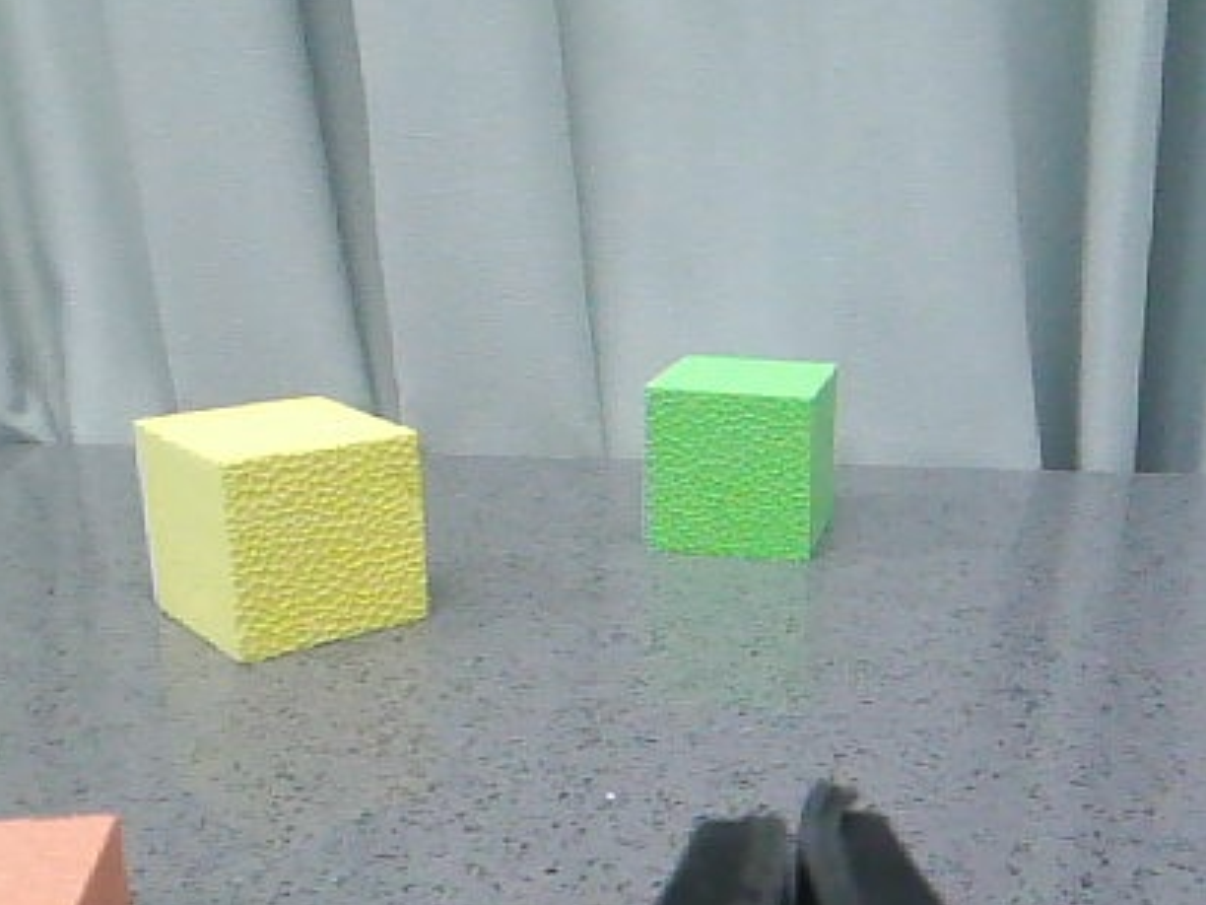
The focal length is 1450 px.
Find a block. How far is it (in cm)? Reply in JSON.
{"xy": [285, 507], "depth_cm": 41.1}
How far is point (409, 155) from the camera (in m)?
0.602
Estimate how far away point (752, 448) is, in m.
0.504
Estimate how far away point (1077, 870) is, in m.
0.320
